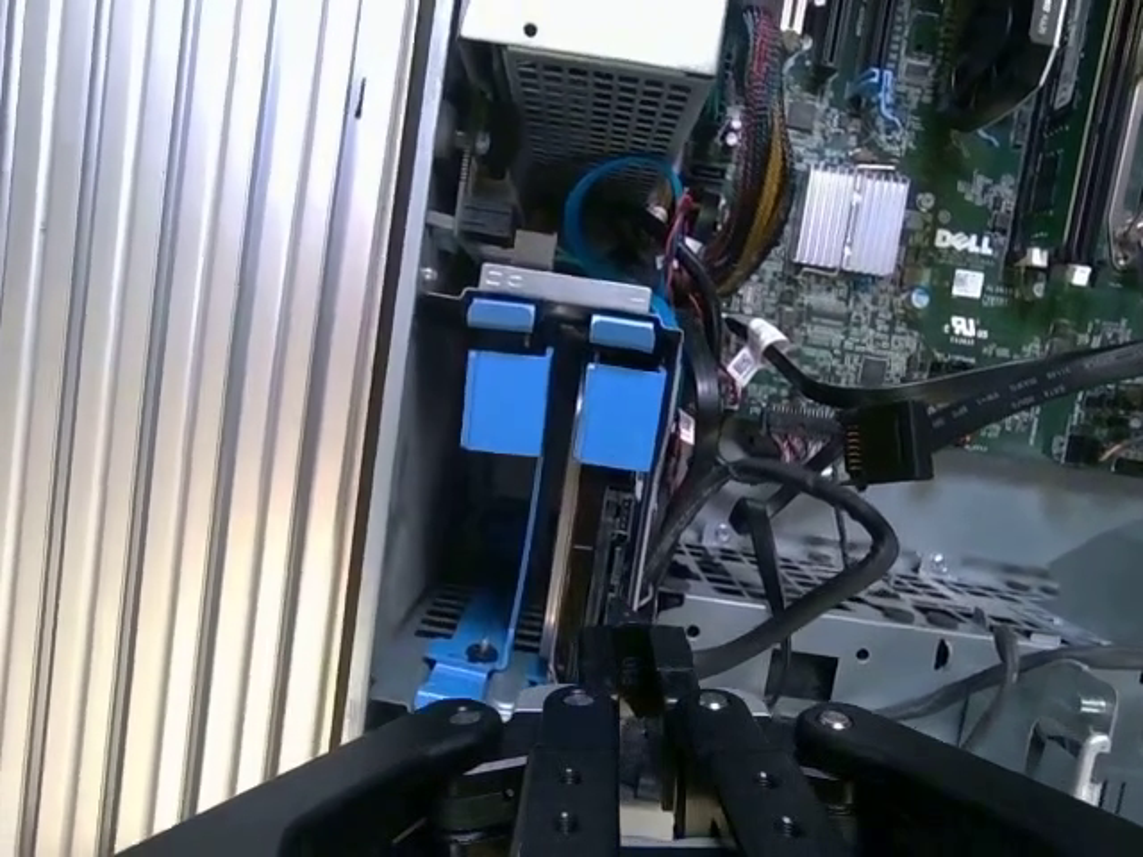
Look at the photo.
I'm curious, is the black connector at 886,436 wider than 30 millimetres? Nope.
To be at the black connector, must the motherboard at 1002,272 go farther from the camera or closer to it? closer
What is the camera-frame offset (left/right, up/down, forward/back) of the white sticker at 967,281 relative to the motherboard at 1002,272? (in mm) 16 left, 4 down and 0 back
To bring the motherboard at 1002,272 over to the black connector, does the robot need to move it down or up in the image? down
